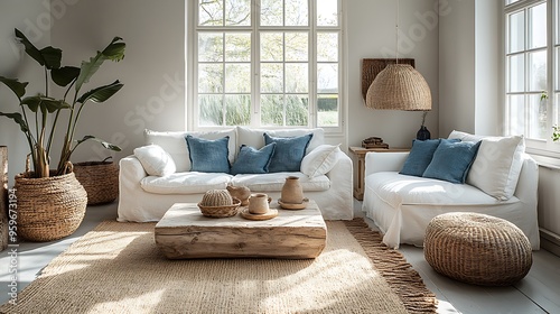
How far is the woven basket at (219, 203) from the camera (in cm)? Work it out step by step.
Edge pixels: (197, 204), (240, 204)
Real size ≈ 30.8 cm
Apparent size = 240 - 197 = 43 px
Focal length ≈ 500 px
Distance from the camera = focal length * real size / apparent size = 500 * 30.8 / 43 = 358.1 cm
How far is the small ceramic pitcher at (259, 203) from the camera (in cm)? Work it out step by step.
Edge pixels: (248, 204), (269, 204)
Real size ≈ 15.1 cm
Apparent size = 269 - 248 = 21 px
Distance from the camera = focal length * real size / apparent size = 500 * 15.1 / 21 = 359.5 cm
